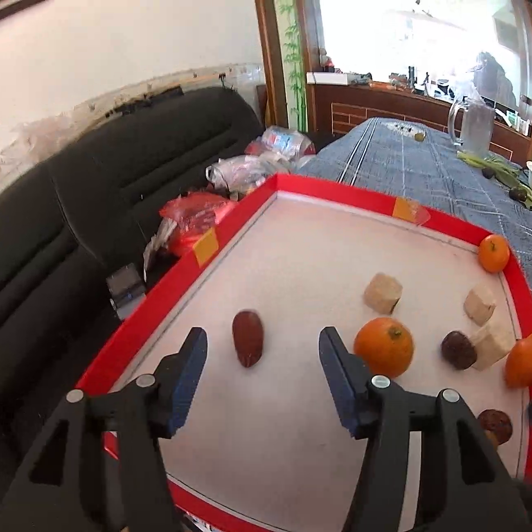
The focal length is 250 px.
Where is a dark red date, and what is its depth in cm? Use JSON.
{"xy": [248, 339], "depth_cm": 12.6}
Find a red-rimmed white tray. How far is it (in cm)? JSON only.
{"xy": [224, 246], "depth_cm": 19.1}
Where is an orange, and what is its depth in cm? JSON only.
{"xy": [384, 347], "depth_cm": 10.2}
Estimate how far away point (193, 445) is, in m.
0.098
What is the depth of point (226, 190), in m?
0.803
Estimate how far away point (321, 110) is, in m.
1.114
